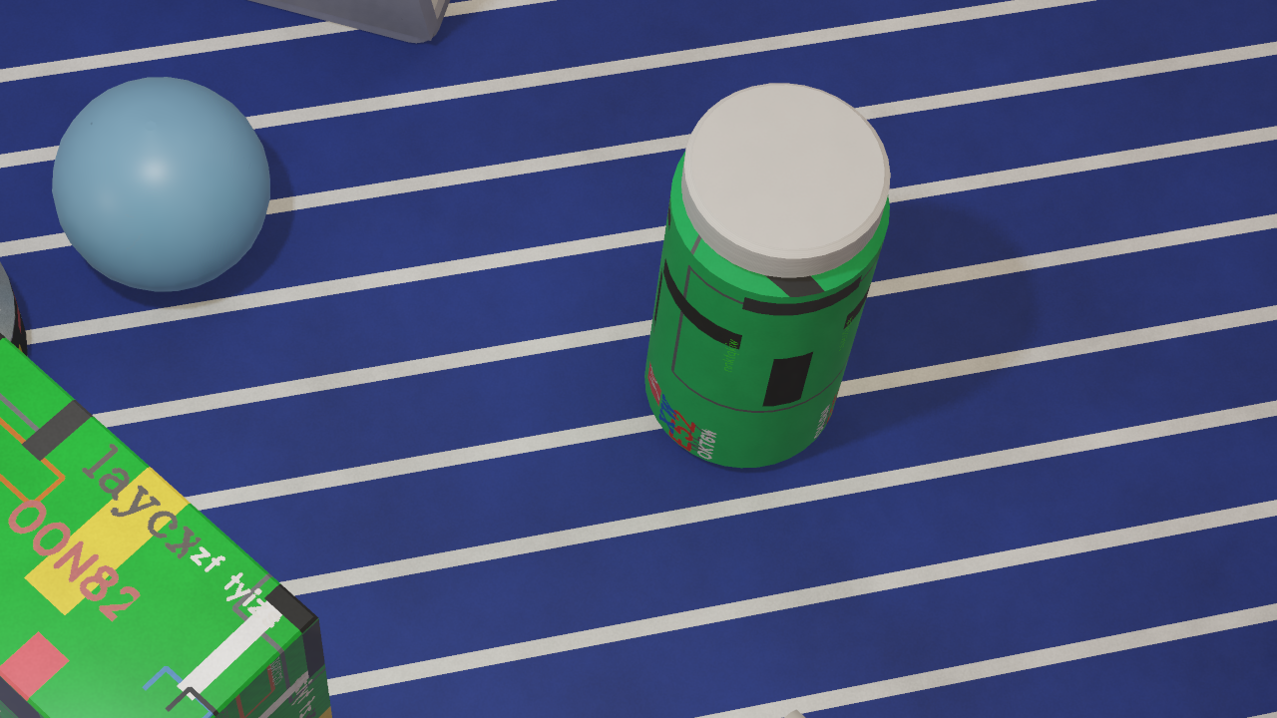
**Question:** Estimate the camera's range to the jar at (764, 272). No need to be exact.
**Answer:** It's about 72 centimeters away.

**Question:** Guess how far the ball at (161, 183) is from the lens. No need to be exact.
**Answer:** Looks like 79 centimeters.

**Question:** what is distance between the jar at (764, 272) and the spot at pixel (216, 501)
No need to be exact.
**Answer:** Best guess: 21 centimeters.

**Question:** camera to the spot at pixel (512, 406) distance pls
No need to be exact.
**Answer:** About 84 centimeters.

**Question:** What is the distance between the camera and the spot at pixel (857, 120)? No need to be exact.
**Answer:** It's roughly 73 centimeters from the lens.

**Question:** which of the spot at pixel (215, 221) and the spot at pixel (54, 504) does the camera see from farther away
**Answer:** The spot at pixel (215, 221) is deeper.

**Question:** what depth is the spot at pixel (1127, 329) at
No need to be exact.
**Answer:** The depth is 87 centimeters.

